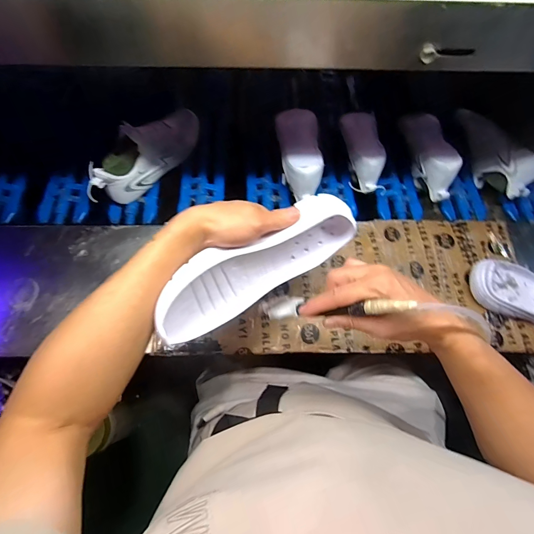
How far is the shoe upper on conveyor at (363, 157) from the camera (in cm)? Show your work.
Endpoints: (351, 112), (373, 192)
Actual size ≈ 17.3 cm
Size in pixels = √((373 − 351)² + (192 − 112)²) = 83 px
Focal length ≈ 330 px
Depth = focal length × actual size / size in pixels = 330 × 17.3 / 83 = 68.8 cm
